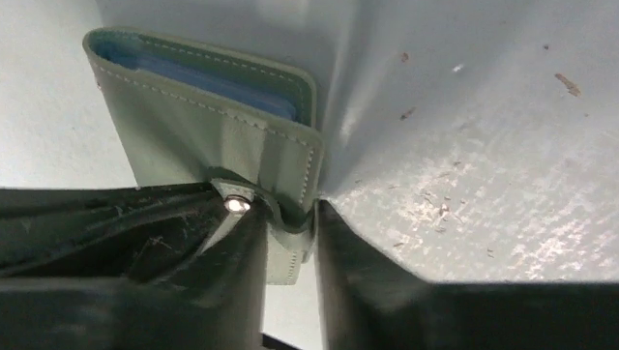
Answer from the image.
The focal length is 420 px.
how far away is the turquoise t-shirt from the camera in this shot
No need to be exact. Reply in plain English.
I can't find the turquoise t-shirt in this picture.
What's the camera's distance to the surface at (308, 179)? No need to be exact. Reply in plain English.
The distance between the lens and the surface at (308, 179) is 12 centimeters.
